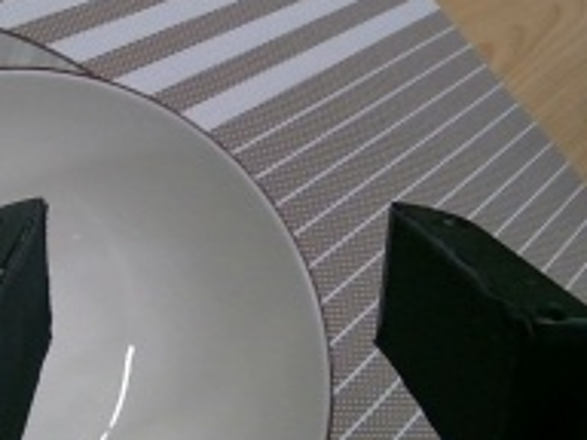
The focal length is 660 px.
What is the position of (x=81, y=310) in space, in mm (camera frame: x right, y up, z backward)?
(-62, -27, -187)

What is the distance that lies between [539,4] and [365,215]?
8.65 inches

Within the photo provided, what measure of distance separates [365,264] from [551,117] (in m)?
0.17

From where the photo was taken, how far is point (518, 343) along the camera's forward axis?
0.255 ft

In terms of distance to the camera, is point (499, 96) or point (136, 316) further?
point (499, 96)

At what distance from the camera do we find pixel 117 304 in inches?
7.59

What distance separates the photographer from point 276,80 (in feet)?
0.91

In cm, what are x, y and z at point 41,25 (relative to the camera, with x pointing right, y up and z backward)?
(-9.1, 7.1, -22.7)

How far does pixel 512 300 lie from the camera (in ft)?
0.26

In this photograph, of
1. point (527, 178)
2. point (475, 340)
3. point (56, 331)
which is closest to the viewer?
point (475, 340)

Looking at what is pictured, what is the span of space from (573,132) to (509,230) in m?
0.09

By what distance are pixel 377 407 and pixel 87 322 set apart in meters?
0.11

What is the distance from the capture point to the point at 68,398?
6.98 inches

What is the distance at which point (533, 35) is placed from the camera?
39.9 cm

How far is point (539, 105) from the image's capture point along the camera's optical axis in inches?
14.65

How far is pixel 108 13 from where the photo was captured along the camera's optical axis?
246mm

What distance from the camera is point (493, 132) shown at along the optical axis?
0.34 metres

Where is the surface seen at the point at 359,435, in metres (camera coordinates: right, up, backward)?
(0.021, -0.072, -0.231)

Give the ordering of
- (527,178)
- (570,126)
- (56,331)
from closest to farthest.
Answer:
1. (56,331)
2. (527,178)
3. (570,126)

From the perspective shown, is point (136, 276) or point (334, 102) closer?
point (136, 276)

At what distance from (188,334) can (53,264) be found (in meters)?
0.04

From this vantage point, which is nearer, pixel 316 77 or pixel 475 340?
pixel 475 340

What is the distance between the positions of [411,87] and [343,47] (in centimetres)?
3.7
